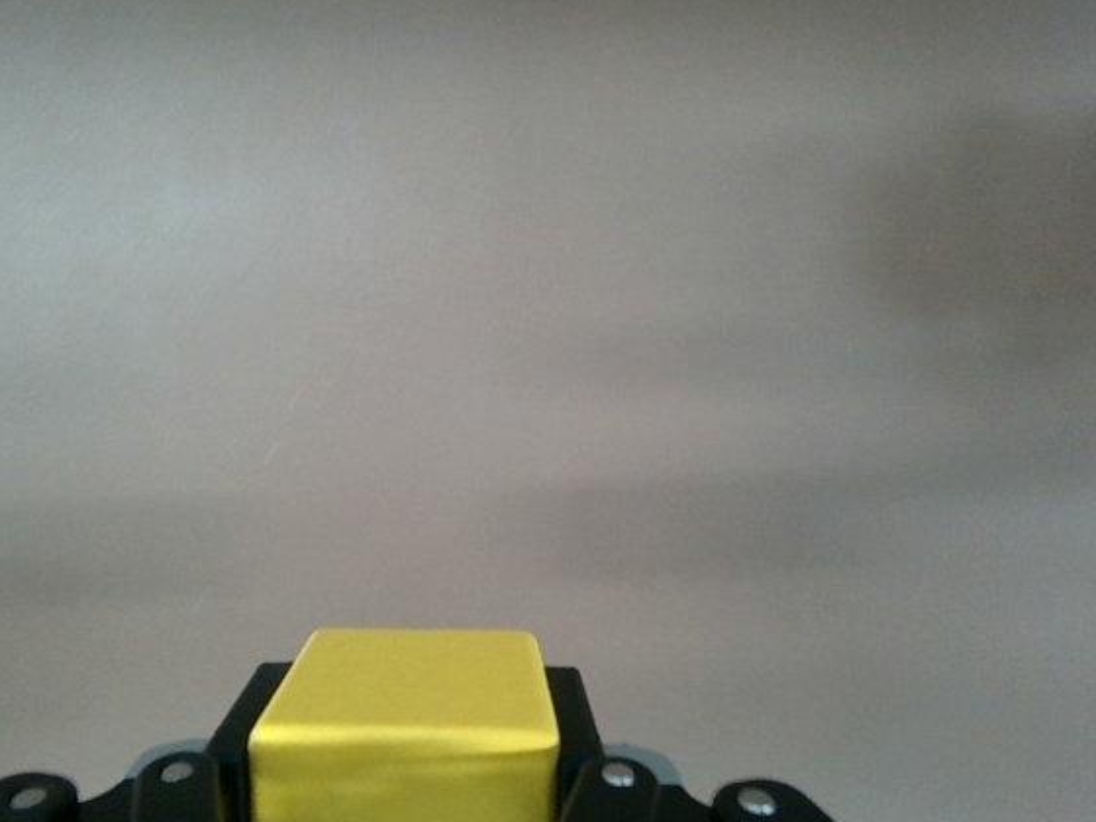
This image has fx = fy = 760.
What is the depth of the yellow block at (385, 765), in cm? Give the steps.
Physical span ~ 4.7 cm
Edges: (251, 765), (553, 765)
Span in the image = 553 - 251 = 302 px
Distance = focal length * physical span / span in the image = 760 * 4.7 / 302 = 11.8 cm
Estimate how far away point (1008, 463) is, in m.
0.412
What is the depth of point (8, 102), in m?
0.383
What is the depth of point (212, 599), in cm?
44.1
